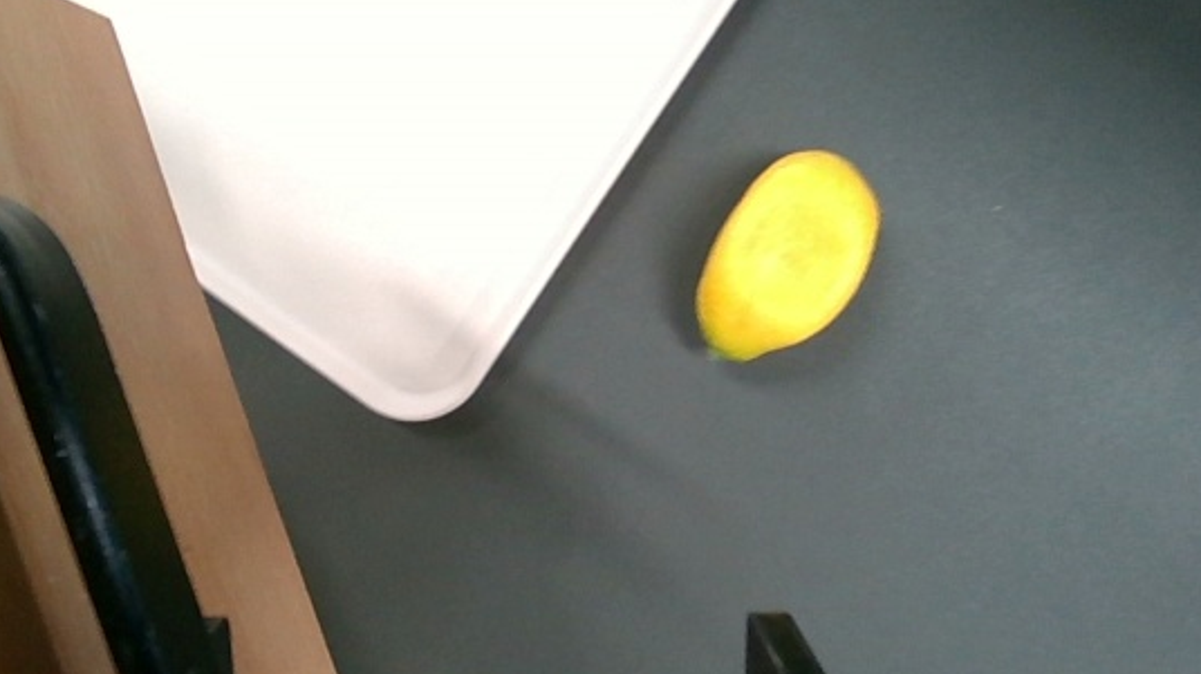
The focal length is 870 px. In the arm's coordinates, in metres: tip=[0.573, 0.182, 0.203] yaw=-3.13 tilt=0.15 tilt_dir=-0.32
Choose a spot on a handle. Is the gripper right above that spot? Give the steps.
Handle: pixel (81, 469)
Going straight down, the gripper lands at: (589, 414)
Gap right in the picture: about -0.039 m
Gap up in the picture: about 0.041 m (measured in the arm's xy plane; from this camera angle, the point appears below the landing spot)
Picture right, in the arm's axes = (cos(yaw), sin(yaw)) = (cos(-3.13), sin(-3.13)) = (-1.000, -0.012)
Picture up, in the arm's axes = (-sin(yaw), cos(yaw)) = (0.012, -1.000)
Move = gap right * picture right + gap up * picture up = -0.039 * (-1.000, -0.012) + 0.041 * (0.012, -1.000) = (0.039, -0.041) m
New position = tip + move = (0.573, 0.182) + (0.039, -0.041) = (0.612, 0.141) m
Length of the move = sqrt(0.039^2 + (-0.041)^2) = 0.057 m
Lined up (within 0.02 m)? 0.057 >= 0.02, so no
